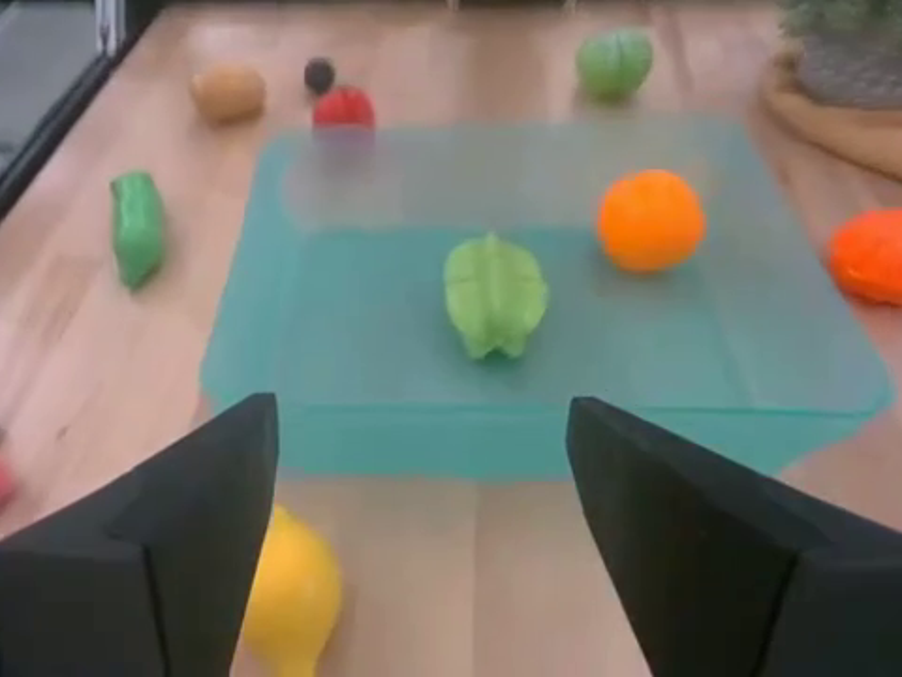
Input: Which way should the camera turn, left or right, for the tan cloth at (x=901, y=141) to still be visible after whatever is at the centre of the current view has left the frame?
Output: right
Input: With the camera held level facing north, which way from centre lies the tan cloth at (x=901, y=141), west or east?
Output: east
